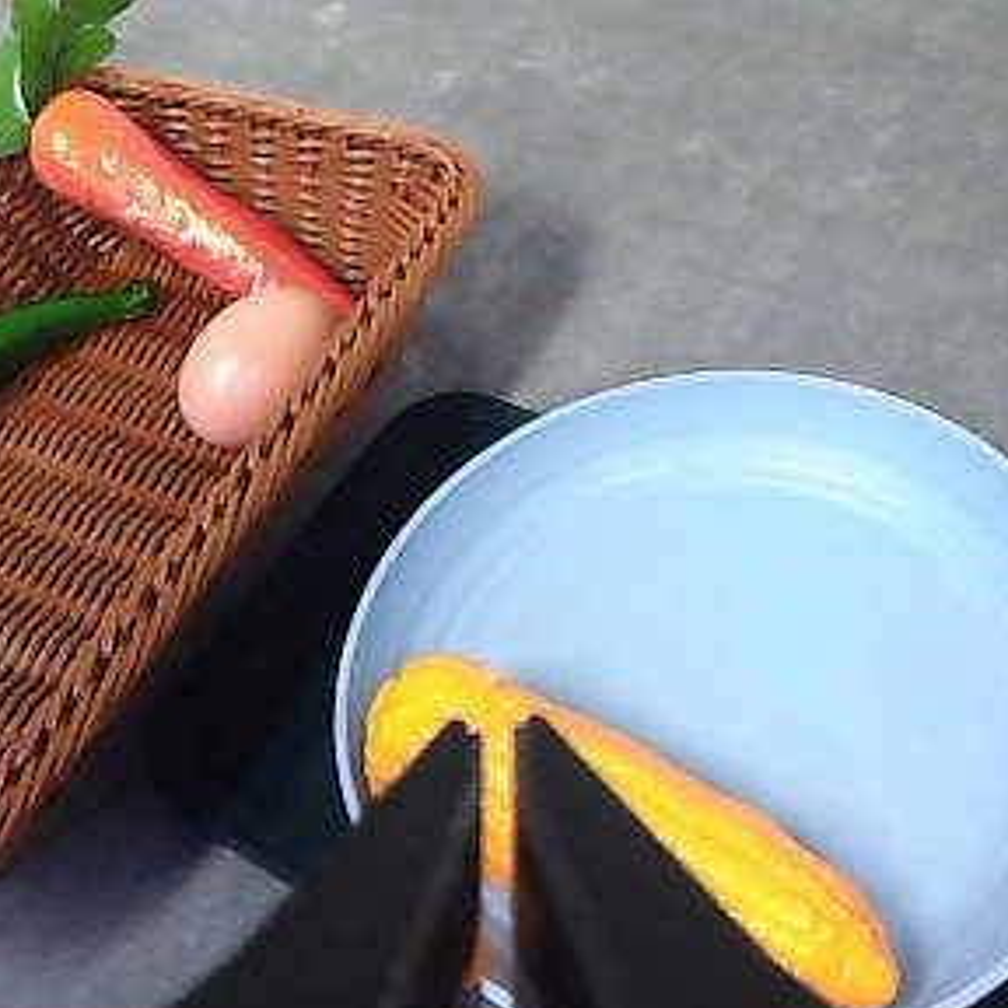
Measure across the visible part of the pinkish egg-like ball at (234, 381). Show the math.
Actual size ≈ 5.6 cm
Opposite edges: (193, 433), (308, 291)
Apparent size = sqrt((308 - 193)^2 + (433 - 291)^2) = 183 px
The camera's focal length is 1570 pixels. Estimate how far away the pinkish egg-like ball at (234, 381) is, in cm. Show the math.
Depth = focal length * actual size / apparent size = 1570 * 5.6 / 183 = 48.0 cm
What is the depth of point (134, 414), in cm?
52.2
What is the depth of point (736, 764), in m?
0.408
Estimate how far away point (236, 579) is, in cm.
48.0
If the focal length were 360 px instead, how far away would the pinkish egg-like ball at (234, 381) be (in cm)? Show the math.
Depth = focal length * actual size / apparent size = 360 * 5.6 / 183 = 11.0 cm
